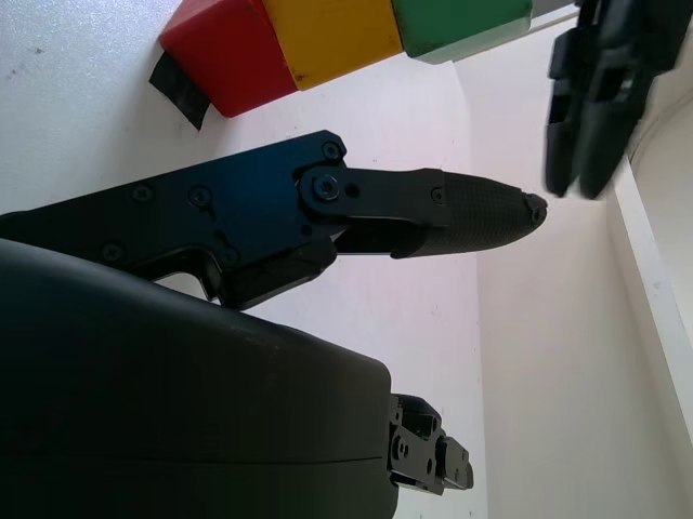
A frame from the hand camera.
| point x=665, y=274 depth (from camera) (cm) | 55 |
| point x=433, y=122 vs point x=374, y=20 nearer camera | point x=374, y=20 |
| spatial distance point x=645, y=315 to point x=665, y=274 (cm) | 6 |
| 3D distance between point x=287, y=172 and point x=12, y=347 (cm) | 6 |
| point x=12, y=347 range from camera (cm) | 5 |
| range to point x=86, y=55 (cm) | 15 |
